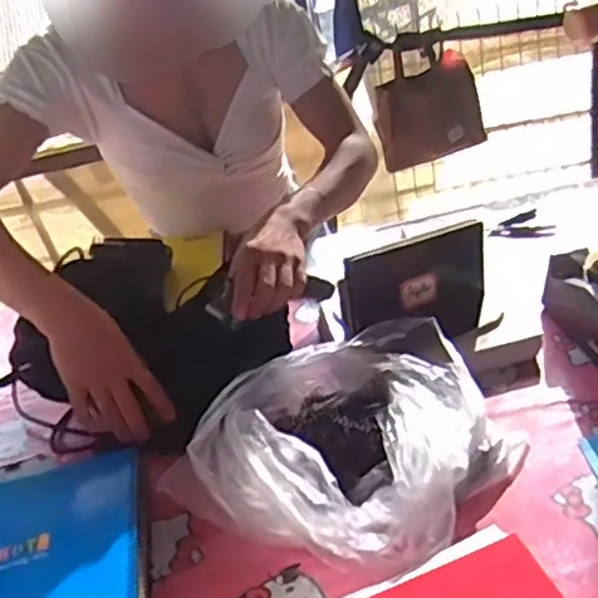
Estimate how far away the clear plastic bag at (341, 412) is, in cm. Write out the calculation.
Endpoints: (188, 511), (433, 320)
Actual size ≈ 33.0 cm
Apparent size = sqrt((433 - 188)^2 + (511 - 320)^2) = 311 px
Focal length ≈ 740 px
Distance = focal length * actual size / apparent size = 740 * 33.0 / 311 = 78.5 cm
